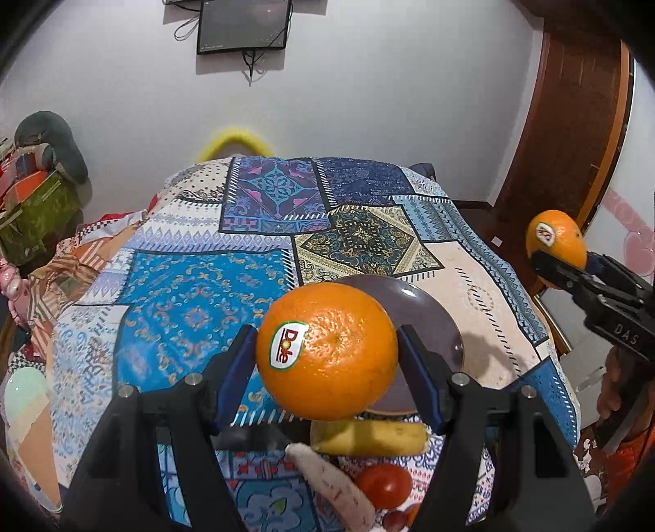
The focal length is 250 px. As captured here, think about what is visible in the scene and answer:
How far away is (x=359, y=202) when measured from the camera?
1.600 feet

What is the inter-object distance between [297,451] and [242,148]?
4.076 feet

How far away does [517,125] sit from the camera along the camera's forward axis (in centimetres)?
138.1

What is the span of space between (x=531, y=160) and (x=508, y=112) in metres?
0.418

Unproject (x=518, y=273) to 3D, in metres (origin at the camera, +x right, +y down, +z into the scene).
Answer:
(1.356, 0.068, 1.417)

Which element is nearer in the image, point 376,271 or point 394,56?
point 376,271

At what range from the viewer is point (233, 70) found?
2.714 ft

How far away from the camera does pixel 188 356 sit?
0.735 feet

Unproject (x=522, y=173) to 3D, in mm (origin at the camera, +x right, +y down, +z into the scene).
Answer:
(1567, -731, 1490)

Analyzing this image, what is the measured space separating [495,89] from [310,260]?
1.897 m

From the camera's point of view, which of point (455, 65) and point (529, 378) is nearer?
point (529, 378)

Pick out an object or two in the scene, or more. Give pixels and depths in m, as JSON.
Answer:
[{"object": "banana", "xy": [369, 438], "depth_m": 0.174}, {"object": "purple plate", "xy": [434, 319], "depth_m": 0.300}, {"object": "Dole-stickered orange", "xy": [328, 352], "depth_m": 0.090}]

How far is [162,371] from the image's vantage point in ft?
0.658

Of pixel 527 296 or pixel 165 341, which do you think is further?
pixel 527 296

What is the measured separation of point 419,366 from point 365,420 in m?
0.147

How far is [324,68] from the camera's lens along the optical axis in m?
0.940

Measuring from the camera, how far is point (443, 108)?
4.027 feet

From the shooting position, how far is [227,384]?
0.235ft
